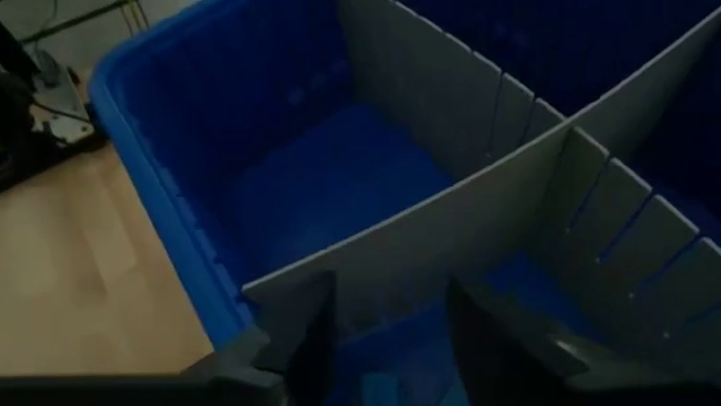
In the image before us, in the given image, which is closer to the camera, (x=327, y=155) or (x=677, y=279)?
(x=677, y=279)

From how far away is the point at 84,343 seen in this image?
43.4 cm

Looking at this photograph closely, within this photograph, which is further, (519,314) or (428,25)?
(428,25)

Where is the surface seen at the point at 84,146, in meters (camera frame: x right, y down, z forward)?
(-0.391, -0.080, 0.593)

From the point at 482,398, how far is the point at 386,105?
45.9 centimetres

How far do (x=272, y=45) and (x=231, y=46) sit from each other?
4.5 centimetres

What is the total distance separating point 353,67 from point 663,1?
30.6 cm

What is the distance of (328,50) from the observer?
19.46 inches

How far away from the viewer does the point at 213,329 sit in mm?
231

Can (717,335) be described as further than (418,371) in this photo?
No

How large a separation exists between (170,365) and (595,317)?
0.402 meters

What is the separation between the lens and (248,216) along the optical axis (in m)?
0.500

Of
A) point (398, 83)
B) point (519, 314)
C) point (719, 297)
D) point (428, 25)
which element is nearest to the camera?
point (519, 314)

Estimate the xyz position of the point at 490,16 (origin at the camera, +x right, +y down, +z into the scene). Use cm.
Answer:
(15.2, -21.9, 50.7)

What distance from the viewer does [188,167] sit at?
15.56 inches

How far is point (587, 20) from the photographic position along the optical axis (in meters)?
0.407

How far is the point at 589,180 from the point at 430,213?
0.381 ft

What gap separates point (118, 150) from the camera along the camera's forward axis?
316 millimetres

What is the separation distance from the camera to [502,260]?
419mm

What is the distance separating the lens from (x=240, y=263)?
0.359 m

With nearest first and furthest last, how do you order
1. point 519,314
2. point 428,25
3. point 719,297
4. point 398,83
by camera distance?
point 519,314 < point 719,297 < point 428,25 < point 398,83

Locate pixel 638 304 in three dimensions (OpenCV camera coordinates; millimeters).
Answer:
(200, 73, 307)

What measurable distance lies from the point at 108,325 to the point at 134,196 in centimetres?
17.2
